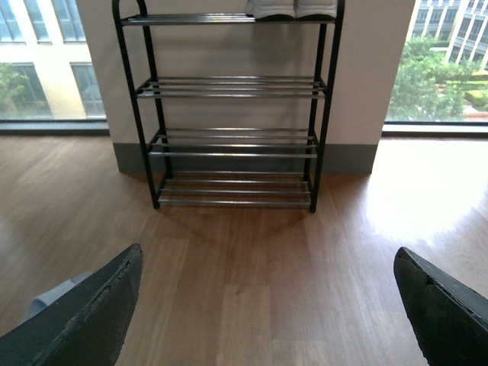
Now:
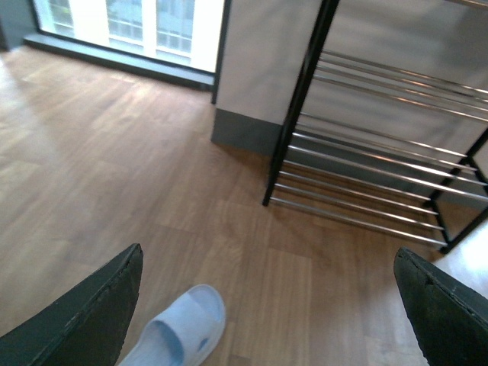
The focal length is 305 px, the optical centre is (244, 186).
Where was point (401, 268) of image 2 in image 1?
on the gripper
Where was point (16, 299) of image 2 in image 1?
out of view
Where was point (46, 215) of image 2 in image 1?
hidden
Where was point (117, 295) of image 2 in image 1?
on the gripper
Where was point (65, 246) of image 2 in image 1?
hidden
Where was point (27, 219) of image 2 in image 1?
hidden
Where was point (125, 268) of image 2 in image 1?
on the gripper
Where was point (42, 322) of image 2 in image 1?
on the gripper
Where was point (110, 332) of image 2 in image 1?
on the gripper
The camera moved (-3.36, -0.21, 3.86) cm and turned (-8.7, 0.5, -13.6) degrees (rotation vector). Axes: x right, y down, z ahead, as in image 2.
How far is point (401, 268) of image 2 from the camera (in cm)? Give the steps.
Match in image 1: it moves with the camera, so can't triangulate
Depth by eye ~ 9.6 cm
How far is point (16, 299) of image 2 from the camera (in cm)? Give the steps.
Match in image 1: out of view, so can't triangulate
Depth by eye ~ 54.7 cm
